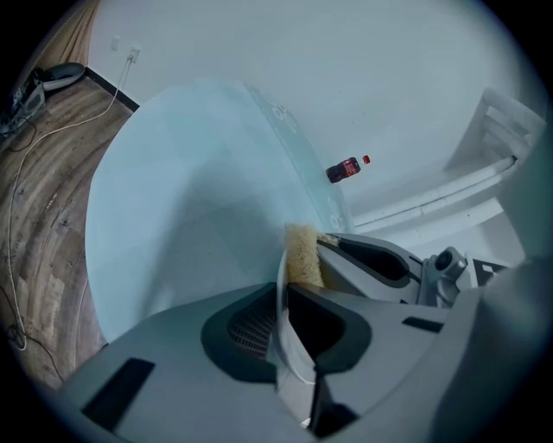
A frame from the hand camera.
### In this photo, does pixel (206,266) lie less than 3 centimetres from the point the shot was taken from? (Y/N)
N

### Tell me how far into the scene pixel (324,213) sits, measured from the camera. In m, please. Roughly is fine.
Pixel (324,213) sits about 0.28 metres away.

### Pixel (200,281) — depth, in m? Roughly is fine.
Close to 0.07 metres.

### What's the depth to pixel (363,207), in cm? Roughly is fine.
Estimated at 94 centimetres.

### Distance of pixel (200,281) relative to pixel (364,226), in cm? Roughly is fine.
About 80 centimetres.

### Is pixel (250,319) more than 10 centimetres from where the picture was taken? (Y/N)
N

